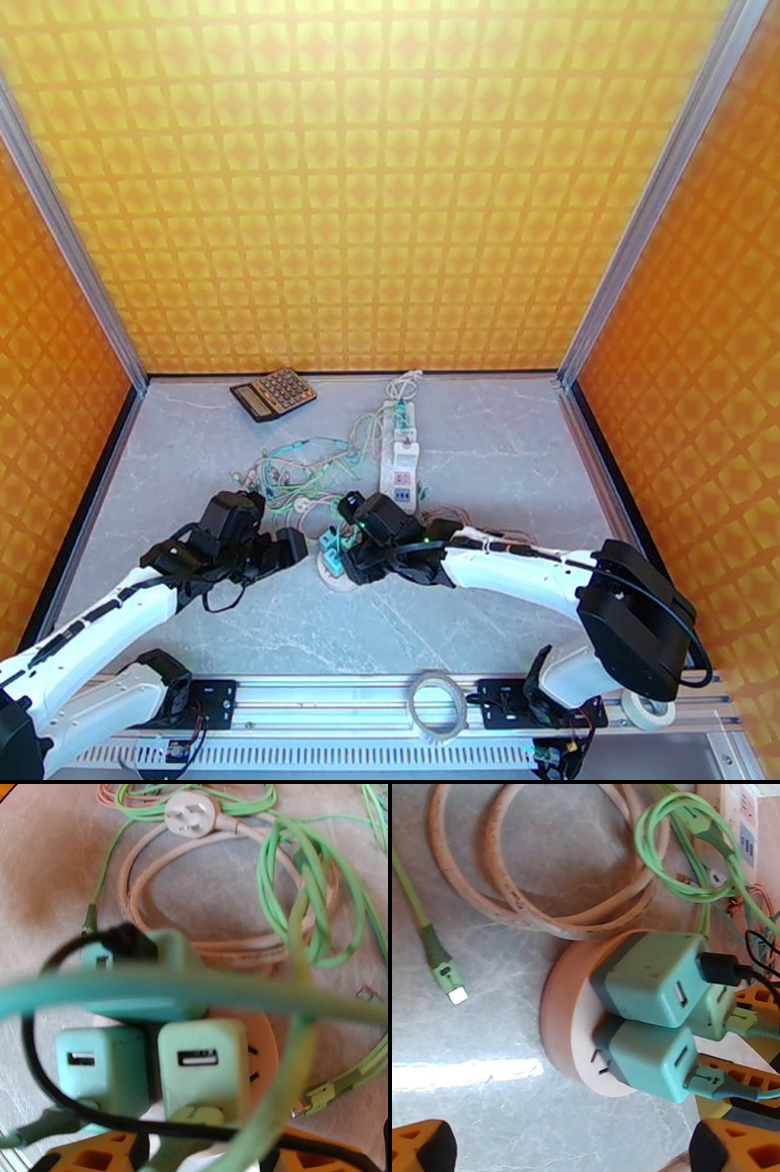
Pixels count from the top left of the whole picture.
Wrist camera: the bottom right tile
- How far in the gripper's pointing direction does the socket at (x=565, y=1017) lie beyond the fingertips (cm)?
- about 7.9 cm
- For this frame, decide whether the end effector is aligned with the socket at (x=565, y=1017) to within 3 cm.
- yes
